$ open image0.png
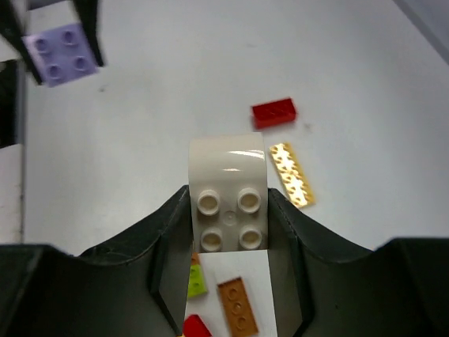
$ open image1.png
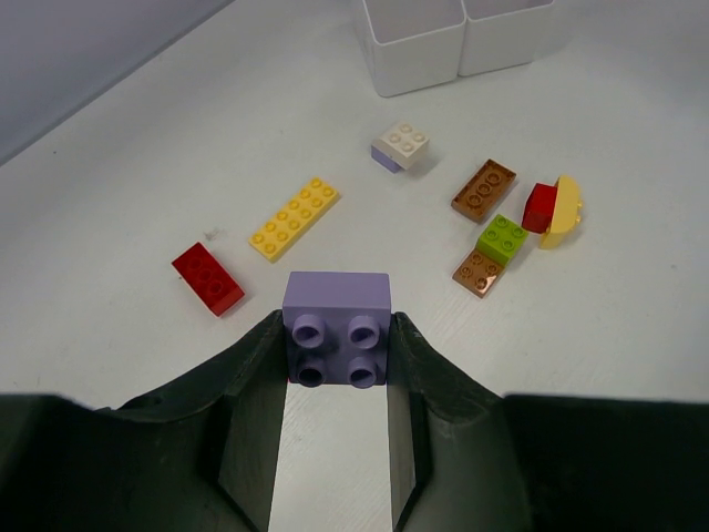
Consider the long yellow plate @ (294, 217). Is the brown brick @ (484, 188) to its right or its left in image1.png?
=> right
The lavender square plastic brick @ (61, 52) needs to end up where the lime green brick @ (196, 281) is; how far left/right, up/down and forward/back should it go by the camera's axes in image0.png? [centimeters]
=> right 6.5 cm / down 21.2 cm / forward 17.1 cm
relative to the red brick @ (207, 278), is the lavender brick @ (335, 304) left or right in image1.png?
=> right
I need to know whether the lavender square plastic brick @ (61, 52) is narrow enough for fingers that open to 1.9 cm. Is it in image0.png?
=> nope
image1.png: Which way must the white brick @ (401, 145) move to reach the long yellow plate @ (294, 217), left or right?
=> left
